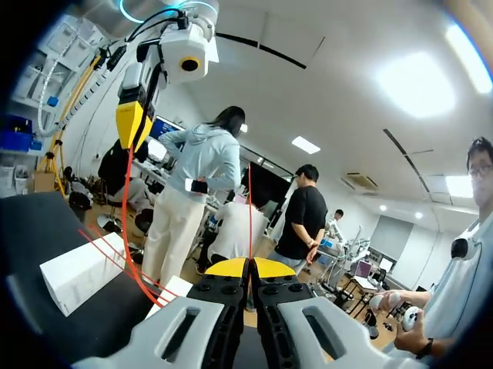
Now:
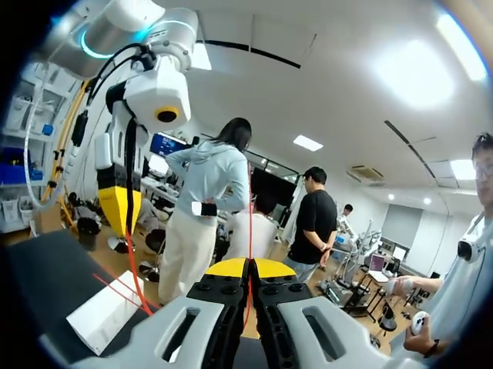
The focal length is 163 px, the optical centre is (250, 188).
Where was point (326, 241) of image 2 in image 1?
[314, 238]
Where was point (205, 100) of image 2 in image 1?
[209, 92]
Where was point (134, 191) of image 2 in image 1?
[147, 117]
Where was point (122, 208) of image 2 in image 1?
[135, 123]
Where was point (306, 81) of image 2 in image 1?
[310, 83]
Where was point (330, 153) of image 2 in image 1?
[326, 157]
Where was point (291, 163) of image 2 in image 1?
[287, 164]
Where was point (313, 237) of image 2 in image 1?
[300, 231]
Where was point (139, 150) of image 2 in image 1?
[158, 91]
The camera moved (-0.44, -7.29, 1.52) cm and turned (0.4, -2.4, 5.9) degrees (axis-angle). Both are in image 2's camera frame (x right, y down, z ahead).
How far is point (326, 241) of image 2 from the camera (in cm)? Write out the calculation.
Match in image 1: (314, 238)
Lens distortion: too large to triangulate
Depth by eye ≈ 123.4 cm
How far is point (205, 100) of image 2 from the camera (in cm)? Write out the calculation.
Match in image 1: (209, 92)
Lens distortion: too large to triangulate
Depth by eye ≈ 326.7 cm
